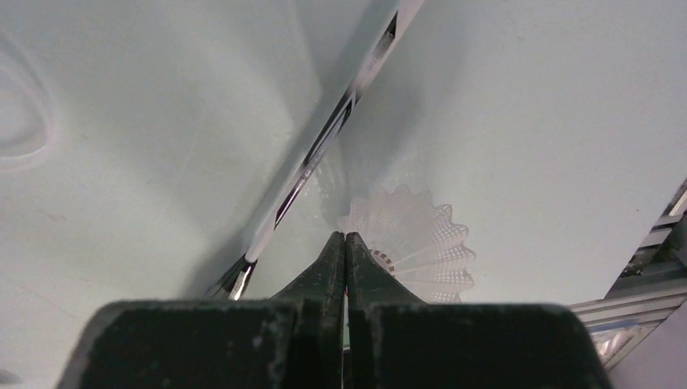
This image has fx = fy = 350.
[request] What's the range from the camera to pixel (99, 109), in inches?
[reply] 5.7 inches
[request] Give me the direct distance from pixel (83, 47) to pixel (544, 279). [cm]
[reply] 33.2 centimeters
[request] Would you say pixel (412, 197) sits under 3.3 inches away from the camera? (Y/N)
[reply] N
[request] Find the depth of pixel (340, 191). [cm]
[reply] 19.4 centimeters
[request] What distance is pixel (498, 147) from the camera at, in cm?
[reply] 18.2 centimeters
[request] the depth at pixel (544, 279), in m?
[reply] 0.288 meters
